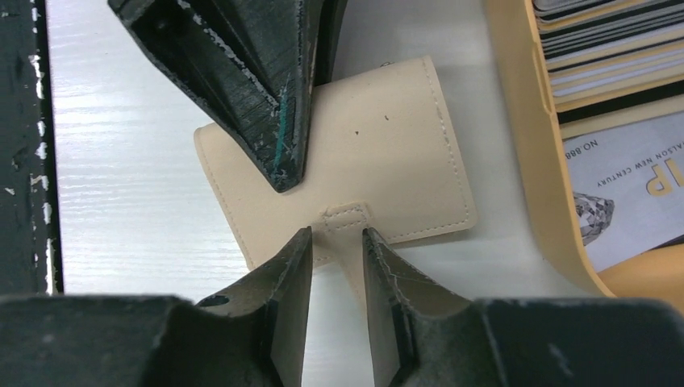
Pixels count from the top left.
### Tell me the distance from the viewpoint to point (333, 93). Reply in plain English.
Seen from the camera, point (333, 93) lies at a depth of 0.137 m.

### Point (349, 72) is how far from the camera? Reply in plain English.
The estimated depth of point (349, 72) from the camera is 0.170 m.

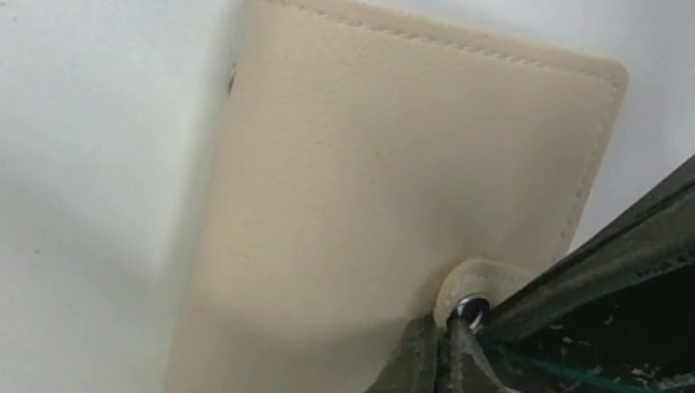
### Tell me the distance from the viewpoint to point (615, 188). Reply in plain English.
Seen from the camera, point (615, 188) lies at a depth of 0.182 m.

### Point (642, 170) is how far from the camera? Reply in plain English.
The estimated depth of point (642, 170) from the camera is 0.183 m.

